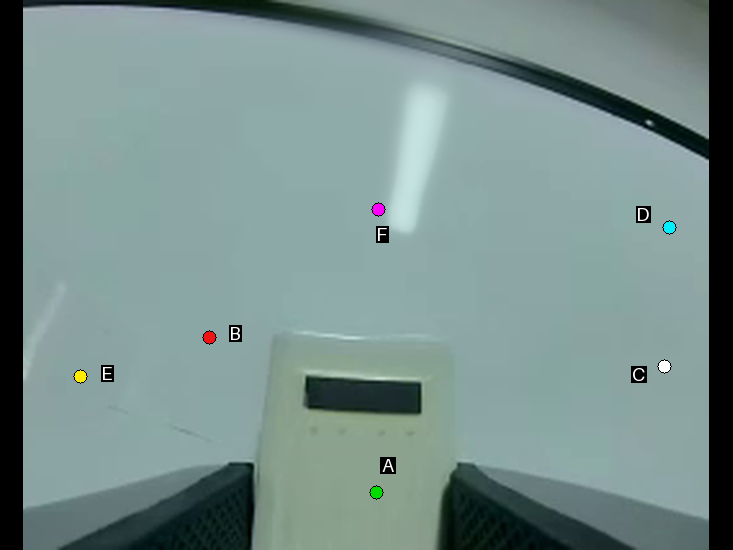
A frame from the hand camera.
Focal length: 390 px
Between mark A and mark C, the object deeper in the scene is mark C.
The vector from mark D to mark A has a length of 187 mm.
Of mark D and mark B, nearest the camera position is mark B.
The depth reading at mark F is 161 mm.
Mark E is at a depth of 124 mm.
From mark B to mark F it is 84 mm.
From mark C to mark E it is 232 mm.
